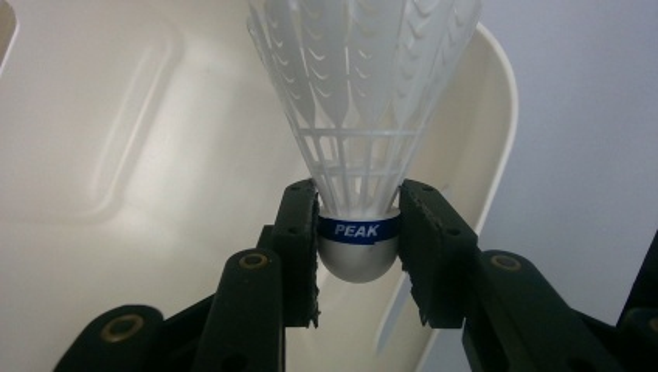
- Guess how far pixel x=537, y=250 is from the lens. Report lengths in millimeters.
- ~244 mm.
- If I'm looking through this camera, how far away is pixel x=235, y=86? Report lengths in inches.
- ~10.4 in.
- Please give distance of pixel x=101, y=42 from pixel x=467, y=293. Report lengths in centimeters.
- ~27.8 cm.
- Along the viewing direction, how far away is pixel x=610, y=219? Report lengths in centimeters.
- ~23.8 cm.
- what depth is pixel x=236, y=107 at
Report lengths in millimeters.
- ~264 mm.
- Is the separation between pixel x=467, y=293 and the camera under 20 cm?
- Yes.
